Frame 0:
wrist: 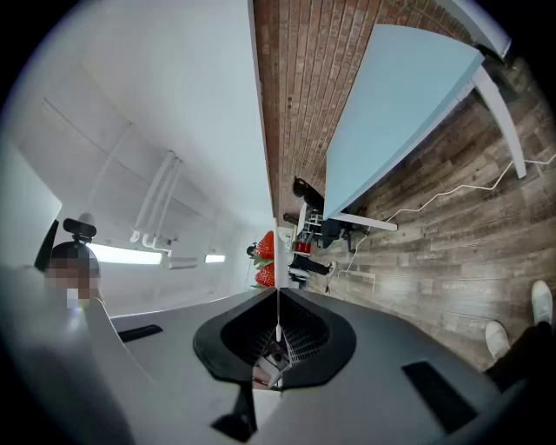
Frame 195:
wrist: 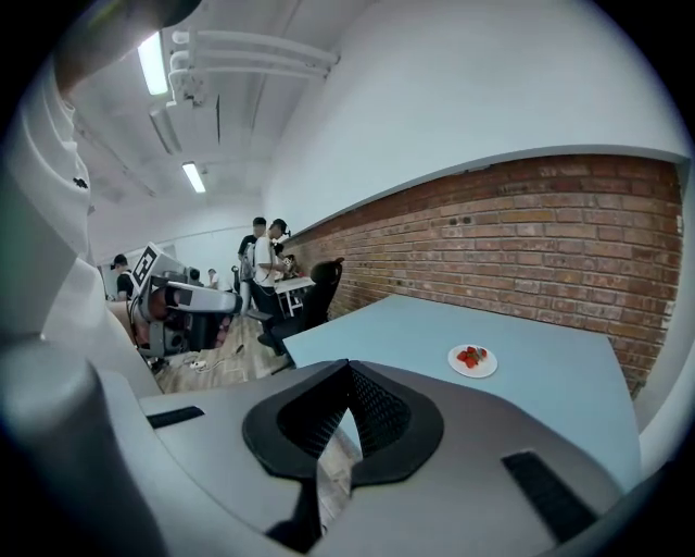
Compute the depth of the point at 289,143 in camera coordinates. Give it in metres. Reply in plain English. 1.748 metres or so.
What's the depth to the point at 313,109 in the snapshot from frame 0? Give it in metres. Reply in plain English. Its depth is about 0.859 metres.
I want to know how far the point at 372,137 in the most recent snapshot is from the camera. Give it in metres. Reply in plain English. That's 0.788 metres.
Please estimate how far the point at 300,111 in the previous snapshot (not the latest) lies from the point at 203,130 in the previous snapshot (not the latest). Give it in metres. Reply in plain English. Straight line: 0.963 metres.
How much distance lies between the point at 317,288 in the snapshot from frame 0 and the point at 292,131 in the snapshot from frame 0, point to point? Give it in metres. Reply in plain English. They're about 3.017 metres apart.
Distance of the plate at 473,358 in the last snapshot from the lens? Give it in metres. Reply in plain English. The depth is 0.387 metres.
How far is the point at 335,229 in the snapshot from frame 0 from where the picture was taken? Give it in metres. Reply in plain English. Around 1.559 metres.
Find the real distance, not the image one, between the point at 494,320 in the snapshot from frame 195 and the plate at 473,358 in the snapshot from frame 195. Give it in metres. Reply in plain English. Somewhere around 0.332 metres.
